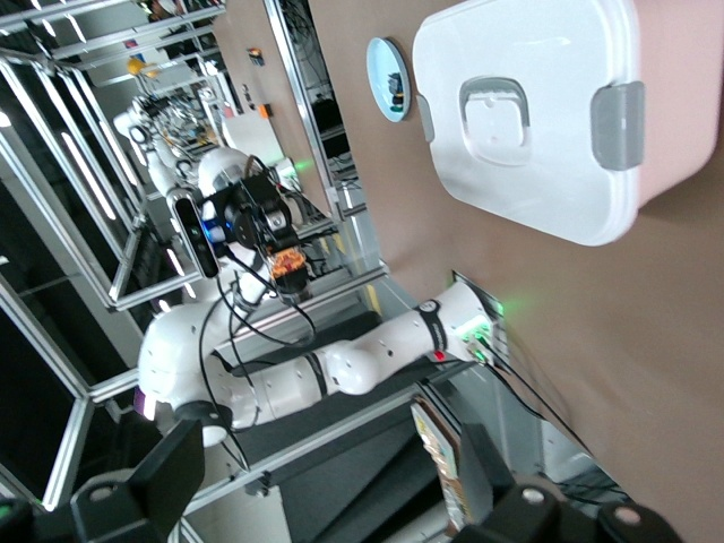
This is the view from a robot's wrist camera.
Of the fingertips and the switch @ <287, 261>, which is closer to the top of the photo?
The switch @ <287, 261> is closer to the top edge than the fingertips.
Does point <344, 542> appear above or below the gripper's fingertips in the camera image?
Point <344, 542> appears below the gripper's fingertips in the camera image.
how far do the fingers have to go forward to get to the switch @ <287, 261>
Around 31.2cm to go.
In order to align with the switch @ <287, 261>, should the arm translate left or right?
Left, judging by the image.
